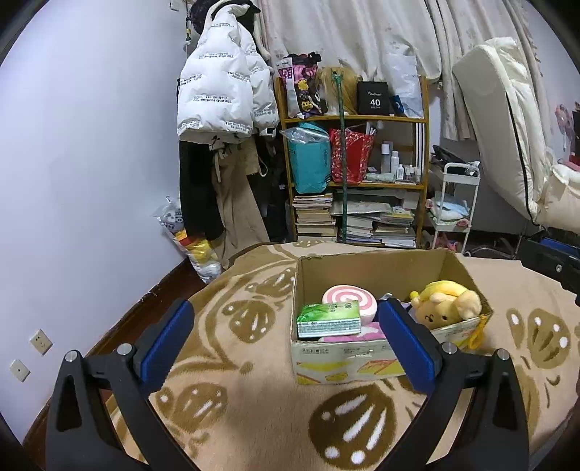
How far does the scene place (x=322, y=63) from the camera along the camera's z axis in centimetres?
91.7

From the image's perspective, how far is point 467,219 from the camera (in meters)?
0.784

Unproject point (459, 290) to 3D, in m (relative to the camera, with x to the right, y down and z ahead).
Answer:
(0.182, 0.056, 0.179)

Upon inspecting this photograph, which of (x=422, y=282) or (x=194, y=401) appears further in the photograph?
(x=422, y=282)

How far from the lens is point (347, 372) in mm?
220

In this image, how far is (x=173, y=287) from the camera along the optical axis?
3.733ft

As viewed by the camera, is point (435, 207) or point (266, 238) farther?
point (266, 238)

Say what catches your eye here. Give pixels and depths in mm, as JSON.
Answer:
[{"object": "green tissue pack", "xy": [329, 319], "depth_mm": 238}, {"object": "cardboard box", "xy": [370, 265], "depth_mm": 310}, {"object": "patterned blanket", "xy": [254, 409], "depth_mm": 221}, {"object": "shelf box", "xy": [374, 98], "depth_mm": 812}]

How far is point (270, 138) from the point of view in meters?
1.144

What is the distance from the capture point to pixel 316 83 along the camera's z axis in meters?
0.879

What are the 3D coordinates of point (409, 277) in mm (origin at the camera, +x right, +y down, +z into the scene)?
(196, 66, 316)

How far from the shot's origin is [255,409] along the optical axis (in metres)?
0.221

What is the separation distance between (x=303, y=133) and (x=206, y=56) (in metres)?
0.546

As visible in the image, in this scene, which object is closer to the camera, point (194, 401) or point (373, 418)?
point (373, 418)

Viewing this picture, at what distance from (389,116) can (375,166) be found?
0.306 meters

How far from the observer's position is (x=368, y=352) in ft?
0.629

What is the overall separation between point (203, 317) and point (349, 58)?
1310mm

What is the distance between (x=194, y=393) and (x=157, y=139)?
1.144 metres
